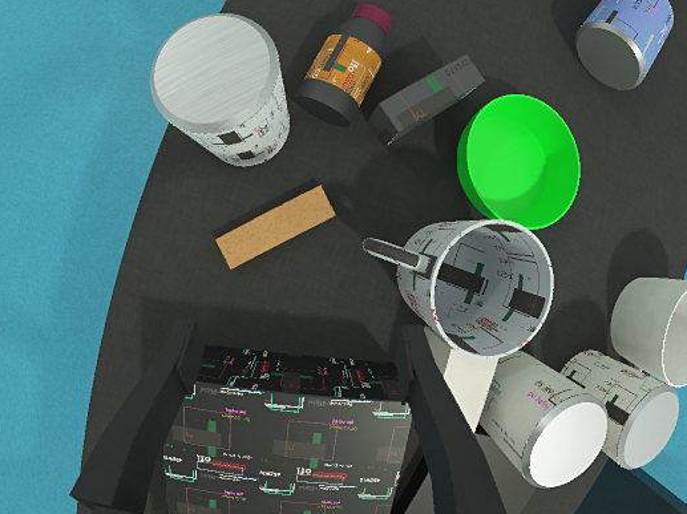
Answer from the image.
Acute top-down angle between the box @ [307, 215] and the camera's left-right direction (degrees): 27
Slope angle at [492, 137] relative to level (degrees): 0
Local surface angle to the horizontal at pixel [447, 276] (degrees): 0
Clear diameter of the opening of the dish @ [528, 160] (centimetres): 9.9
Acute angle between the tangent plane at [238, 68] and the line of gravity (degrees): 90
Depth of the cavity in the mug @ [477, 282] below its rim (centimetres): 9.0
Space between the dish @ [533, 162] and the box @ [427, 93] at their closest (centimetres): 1.5
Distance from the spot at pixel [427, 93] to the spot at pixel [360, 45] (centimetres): 5.7
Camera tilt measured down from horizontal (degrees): 83
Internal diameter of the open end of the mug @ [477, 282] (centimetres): 7.8
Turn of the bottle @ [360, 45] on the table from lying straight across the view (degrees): 63
